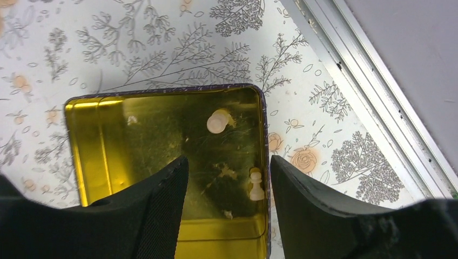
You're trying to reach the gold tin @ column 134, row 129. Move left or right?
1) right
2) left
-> 2)
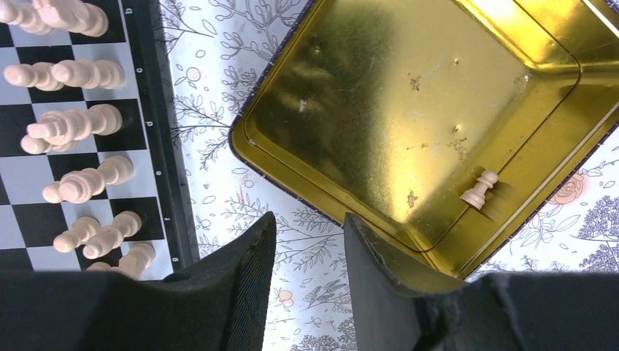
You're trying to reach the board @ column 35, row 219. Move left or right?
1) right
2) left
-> 2)
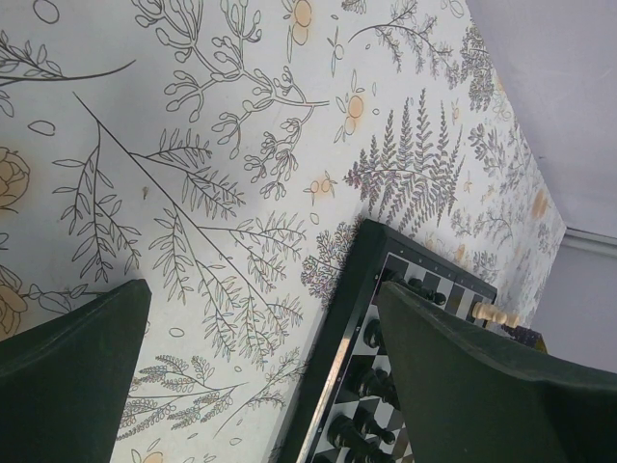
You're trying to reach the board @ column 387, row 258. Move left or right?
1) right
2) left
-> 1)
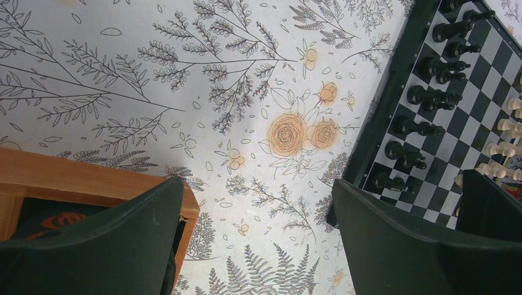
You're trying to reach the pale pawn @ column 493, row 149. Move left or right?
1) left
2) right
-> 2)
